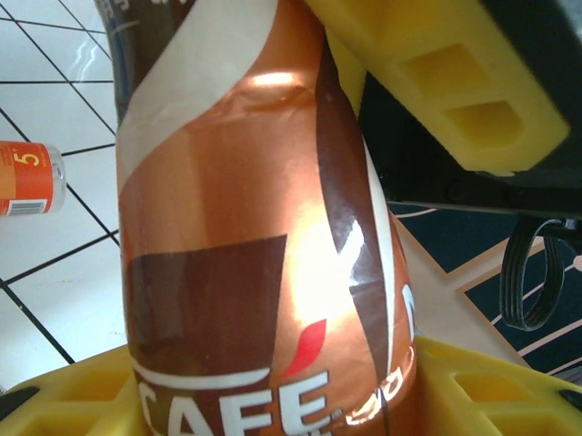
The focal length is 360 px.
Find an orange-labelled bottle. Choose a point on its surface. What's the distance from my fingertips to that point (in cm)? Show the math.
Where the fingertips would meet: at (294, 350), depth ~ 9.4 cm
Orange-labelled bottle: at (26, 176), depth ~ 26.4 cm
Forward = object depth - fingertip depth = 26.4 - 9.4 = 17.0 cm
Right of the fingertips ~ -19.6 cm
Down from the fingertips ~ -6.6 cm
Total distance = sqrt(forward**2 + right**2 + down**2) = sqrt(17.0**2 + (-19.6)**2 + (-6.6)**2) = 26.8 cm
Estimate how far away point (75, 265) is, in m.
0.311
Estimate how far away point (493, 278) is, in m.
0.584
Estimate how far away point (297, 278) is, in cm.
5.5
